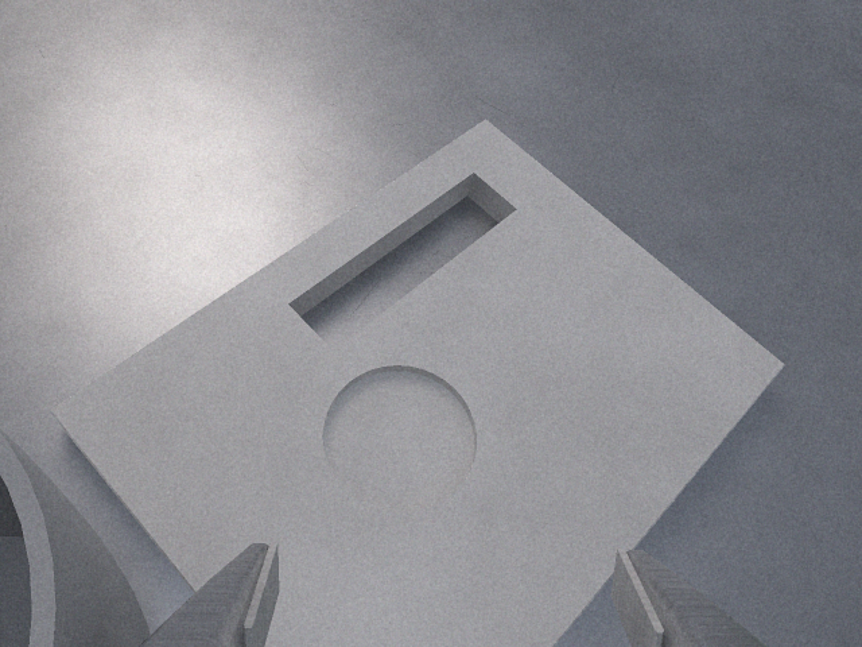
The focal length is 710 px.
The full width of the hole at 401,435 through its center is 4.4 centimetres.
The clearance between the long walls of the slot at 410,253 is 2.1 centimetres.
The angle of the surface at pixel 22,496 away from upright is 90°.
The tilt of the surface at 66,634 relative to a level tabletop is 89°.
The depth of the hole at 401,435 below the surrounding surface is 0.4 centimetres.
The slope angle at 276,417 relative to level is 0°.
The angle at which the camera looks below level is 60°.
